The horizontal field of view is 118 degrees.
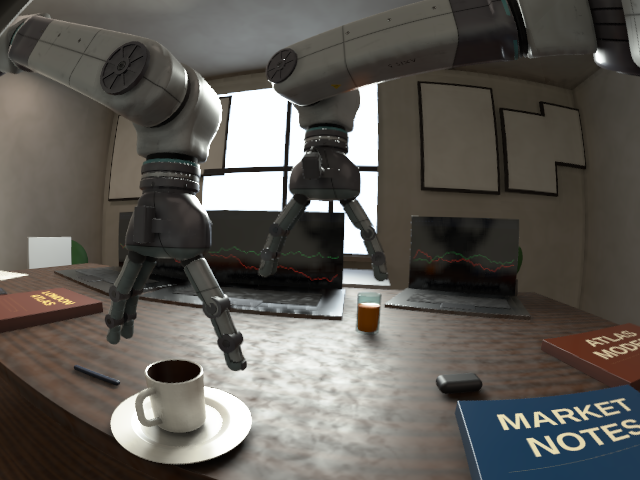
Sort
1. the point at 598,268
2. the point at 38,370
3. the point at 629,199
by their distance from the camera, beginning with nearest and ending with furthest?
the point at 38,370
the point at 629,199
the point at 598,268

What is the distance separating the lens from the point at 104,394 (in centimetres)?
42.7

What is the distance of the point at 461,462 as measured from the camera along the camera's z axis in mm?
321

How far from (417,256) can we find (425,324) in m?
0.669

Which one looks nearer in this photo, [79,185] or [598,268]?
[598,268]

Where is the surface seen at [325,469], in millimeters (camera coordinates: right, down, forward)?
(7, 300, 330)

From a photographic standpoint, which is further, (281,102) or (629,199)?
(281,102)

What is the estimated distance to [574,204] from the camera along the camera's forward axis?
2.782 meters

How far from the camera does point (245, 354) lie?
2.376 ft

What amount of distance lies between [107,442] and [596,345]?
3.630 feet

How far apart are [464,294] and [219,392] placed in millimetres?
1347

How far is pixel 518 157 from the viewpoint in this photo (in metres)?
2.834

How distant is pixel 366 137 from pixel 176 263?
231.5 centimetres

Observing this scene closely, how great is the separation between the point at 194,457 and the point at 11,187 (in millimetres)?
3982

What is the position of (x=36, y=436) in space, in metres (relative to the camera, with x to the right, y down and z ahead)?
(-1.415, 0.981, 0.859)

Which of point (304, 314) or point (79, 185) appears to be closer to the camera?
point (304, 314)

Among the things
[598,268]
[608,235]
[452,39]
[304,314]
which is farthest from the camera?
[598,268]

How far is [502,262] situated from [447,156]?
1.883 metres

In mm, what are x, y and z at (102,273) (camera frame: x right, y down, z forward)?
(-1332, 205, 1578)

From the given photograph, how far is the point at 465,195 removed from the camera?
9.948ft

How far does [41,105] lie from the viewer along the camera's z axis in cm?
248.9

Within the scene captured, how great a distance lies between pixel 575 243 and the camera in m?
2.789

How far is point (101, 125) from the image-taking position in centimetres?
361.2
